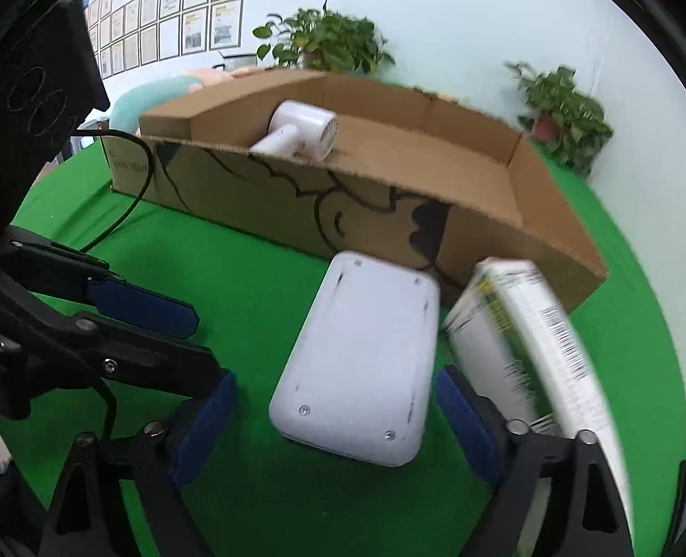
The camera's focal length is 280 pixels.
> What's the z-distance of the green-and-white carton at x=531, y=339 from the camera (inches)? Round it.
4
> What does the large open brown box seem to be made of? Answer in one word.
Cardboard
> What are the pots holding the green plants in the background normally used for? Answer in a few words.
Growing plants
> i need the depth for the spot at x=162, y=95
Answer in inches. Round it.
7
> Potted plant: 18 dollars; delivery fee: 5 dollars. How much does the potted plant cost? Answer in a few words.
18 dollars
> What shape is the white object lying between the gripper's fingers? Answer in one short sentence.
It is a rectangle with rounded corners.
